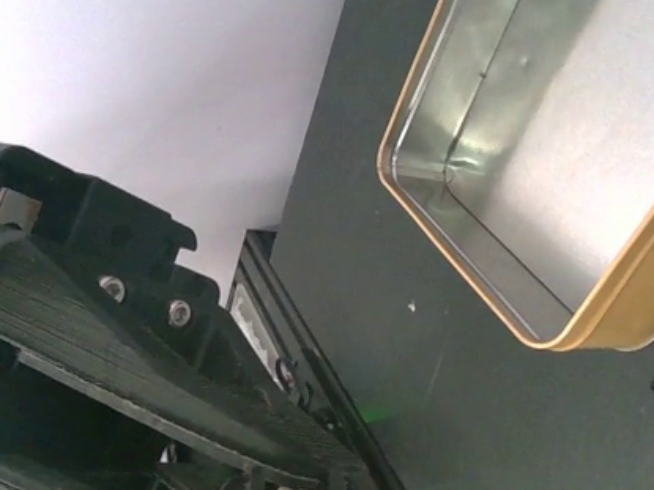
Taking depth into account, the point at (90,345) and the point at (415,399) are thirty-five centimetres apart.
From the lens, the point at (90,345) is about eleven centimetres away.
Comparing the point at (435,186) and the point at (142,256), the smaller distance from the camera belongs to the point at (142,256).
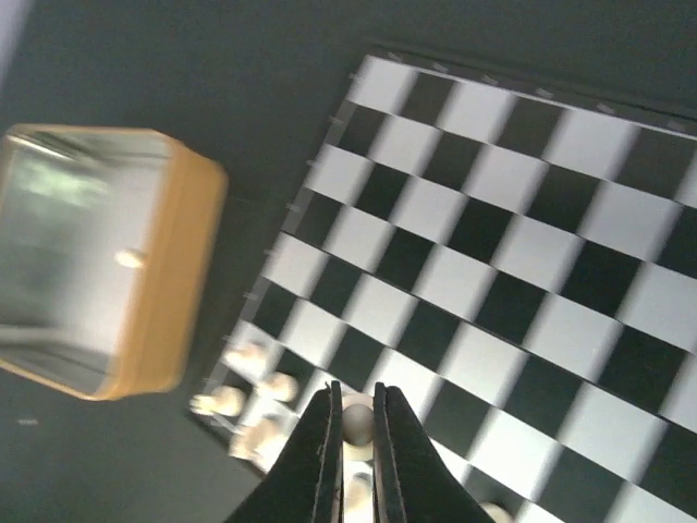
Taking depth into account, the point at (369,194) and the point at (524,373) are thirteen centimetres apart.
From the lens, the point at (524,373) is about twenty-one centimetres away.
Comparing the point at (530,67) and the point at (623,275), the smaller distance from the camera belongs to the point at (623,275).
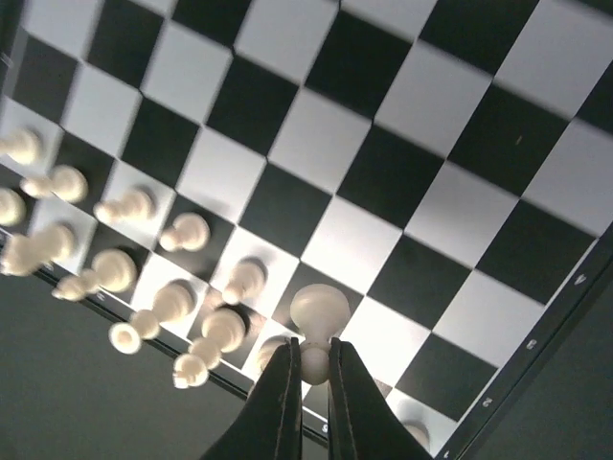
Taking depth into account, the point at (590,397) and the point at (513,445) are four centimetres apart.
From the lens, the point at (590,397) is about seventeen centimetres away.
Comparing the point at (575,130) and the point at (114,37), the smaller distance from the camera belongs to the point at (575,130).
